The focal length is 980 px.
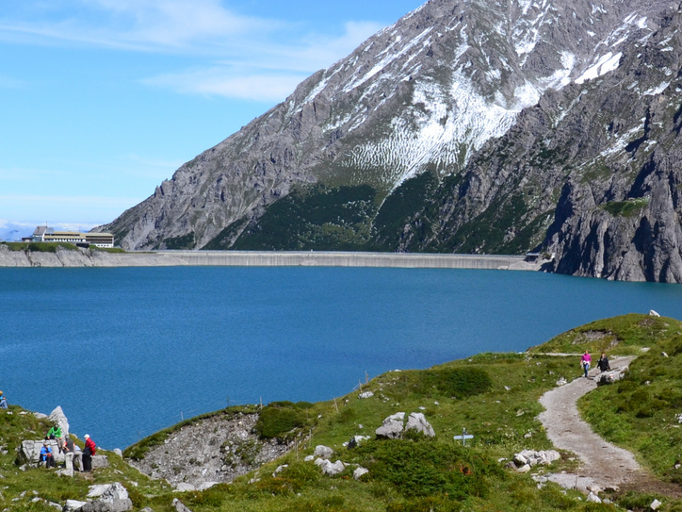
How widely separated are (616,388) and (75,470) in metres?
39.0

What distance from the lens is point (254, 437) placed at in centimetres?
7007

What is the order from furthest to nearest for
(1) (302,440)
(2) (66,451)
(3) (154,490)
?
(1) (302,440), (2) (66,451), (3) (154,490)

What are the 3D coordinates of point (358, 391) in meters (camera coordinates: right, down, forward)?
(1.53, 10.47, 77.00)

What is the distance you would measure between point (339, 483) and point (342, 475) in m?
1.00

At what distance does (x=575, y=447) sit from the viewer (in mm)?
58778

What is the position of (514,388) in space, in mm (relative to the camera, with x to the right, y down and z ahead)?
(13927, 10584, 77482)

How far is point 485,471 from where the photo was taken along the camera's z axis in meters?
41.8

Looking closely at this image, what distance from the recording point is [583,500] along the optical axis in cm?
4378

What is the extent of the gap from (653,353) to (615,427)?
14943mm

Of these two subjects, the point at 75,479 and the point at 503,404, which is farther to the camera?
the point at 503,404

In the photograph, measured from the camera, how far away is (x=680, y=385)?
208ft

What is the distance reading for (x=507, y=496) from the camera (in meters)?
40.3

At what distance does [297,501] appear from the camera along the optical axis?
36.0 m

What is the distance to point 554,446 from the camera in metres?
59.4

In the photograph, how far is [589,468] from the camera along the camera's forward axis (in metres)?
54.3

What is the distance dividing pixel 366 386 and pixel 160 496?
4488 centimetres

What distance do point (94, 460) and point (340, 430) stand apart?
21.0 meters

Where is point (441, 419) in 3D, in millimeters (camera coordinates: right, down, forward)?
(7073, 11265, 68188)

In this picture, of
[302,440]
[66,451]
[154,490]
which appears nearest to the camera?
[154,490]

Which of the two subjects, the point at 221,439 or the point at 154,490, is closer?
the point at 154,490

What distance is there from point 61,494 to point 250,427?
34.6 m
